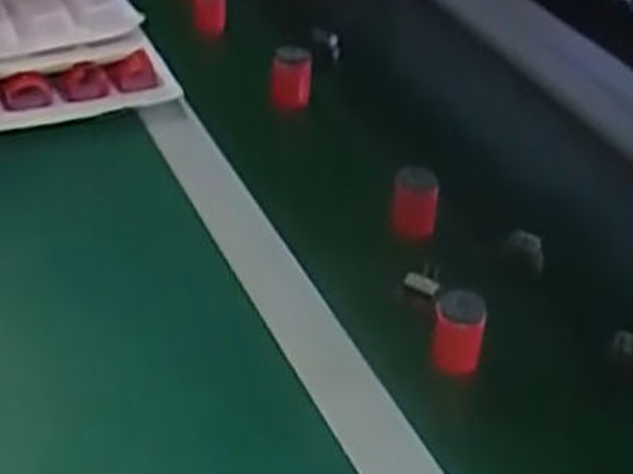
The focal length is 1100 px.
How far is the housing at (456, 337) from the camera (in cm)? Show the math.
Edges: (462, 289), (455, 376)
True span ≈ 5.1 cm
Span in the image = √((462 - 455)² + (376 - 289)²) = 87 px
Distance from the camera = focal length × true span / span in the image = 1100 × 5.1 / 87 = 64.5 cm
